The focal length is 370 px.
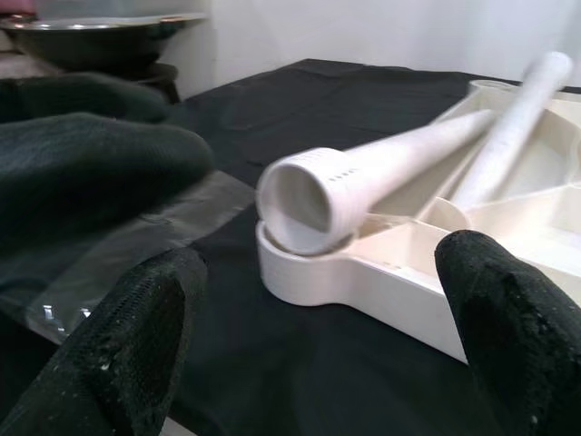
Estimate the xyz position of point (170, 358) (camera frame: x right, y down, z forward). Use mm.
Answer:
(-25, 30, 76)

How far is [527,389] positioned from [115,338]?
71 mm

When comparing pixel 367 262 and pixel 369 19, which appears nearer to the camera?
pixel 367 262

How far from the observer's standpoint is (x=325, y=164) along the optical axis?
0.595 ft

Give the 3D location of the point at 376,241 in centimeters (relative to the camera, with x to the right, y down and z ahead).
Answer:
(4.8, 1.4, 20.7)

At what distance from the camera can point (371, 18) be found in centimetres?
77.3

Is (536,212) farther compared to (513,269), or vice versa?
(536,212)

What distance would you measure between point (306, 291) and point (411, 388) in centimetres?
7.0

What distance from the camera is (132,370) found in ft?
0.209

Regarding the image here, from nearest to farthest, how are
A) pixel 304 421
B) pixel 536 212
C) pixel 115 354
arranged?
pixel 115 354
pixel 304 421
pixel 536 212

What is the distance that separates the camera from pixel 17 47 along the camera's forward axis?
0.763 metres

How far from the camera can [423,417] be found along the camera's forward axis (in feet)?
0.509

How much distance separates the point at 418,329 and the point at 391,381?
3.1 centimetres

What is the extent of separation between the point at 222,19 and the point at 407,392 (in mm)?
934

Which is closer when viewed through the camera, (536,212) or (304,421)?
(304,421)

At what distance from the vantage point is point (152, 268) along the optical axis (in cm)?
8.0

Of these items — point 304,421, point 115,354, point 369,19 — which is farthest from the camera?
point 369,19

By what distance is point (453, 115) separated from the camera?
1.289 ft

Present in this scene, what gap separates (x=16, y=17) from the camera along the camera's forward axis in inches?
32.43

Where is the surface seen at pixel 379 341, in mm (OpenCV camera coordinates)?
(45, 64, 187)

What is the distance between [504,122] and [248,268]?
0.859ft

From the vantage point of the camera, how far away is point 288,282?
0.669 feet

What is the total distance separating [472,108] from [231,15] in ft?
2.192
